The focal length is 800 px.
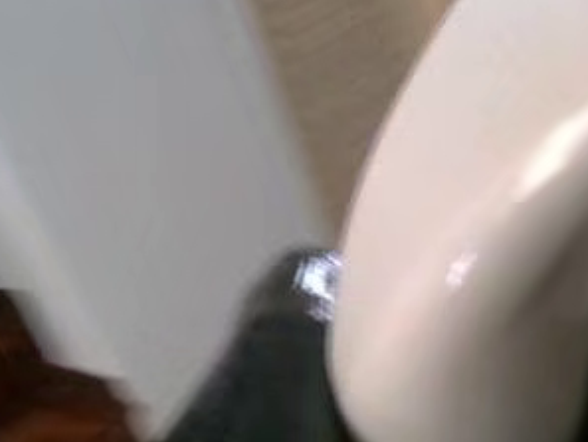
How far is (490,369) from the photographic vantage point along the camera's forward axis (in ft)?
0.181

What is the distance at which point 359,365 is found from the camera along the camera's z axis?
0.199ft

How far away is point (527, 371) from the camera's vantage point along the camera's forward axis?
0.055 metres

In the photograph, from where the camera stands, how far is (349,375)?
62 mm

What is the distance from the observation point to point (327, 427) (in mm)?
63

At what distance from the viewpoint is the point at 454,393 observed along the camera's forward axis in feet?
0.185

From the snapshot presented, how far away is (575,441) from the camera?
60mm

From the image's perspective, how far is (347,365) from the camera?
6.2cm

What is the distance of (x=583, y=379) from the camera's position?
5.8 centimetres
